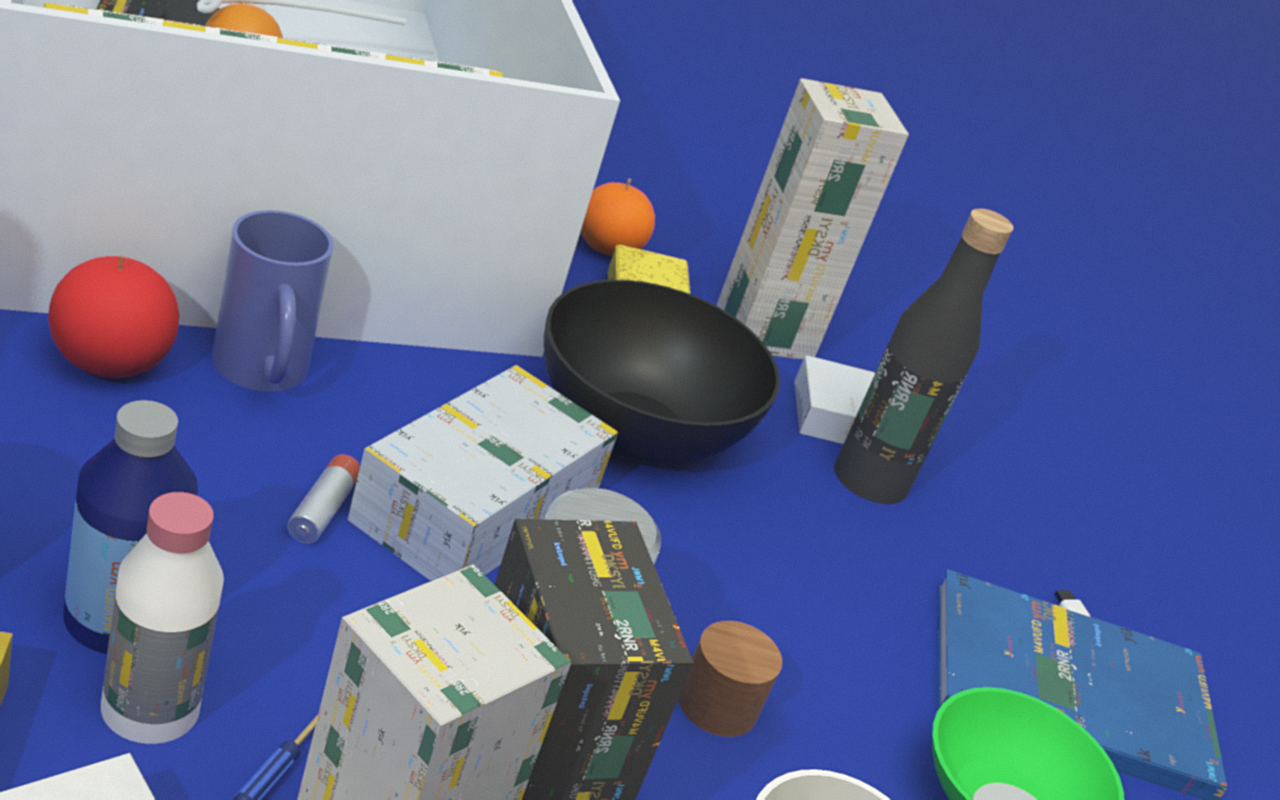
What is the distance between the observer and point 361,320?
1174mm

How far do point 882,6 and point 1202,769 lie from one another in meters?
1.30

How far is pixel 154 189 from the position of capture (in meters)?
1.07

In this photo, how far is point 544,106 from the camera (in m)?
1.10

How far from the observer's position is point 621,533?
818 mm

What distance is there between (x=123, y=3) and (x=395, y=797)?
1.01m

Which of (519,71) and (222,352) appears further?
(519,71)

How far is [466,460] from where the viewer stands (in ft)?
3.31

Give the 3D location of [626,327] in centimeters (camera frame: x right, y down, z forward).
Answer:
(-1.0, -5.5, 123.4)

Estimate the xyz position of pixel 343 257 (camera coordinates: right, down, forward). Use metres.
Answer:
(-0.208, -0.100, 1.137)

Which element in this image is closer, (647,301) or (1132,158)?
(647,301)

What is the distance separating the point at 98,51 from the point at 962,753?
0.69 metres

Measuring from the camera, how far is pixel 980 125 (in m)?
1.87

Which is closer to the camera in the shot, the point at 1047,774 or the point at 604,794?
the point at 604,794

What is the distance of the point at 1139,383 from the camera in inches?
57.96

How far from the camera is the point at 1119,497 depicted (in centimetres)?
130.6

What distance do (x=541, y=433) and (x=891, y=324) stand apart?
0.48 metres
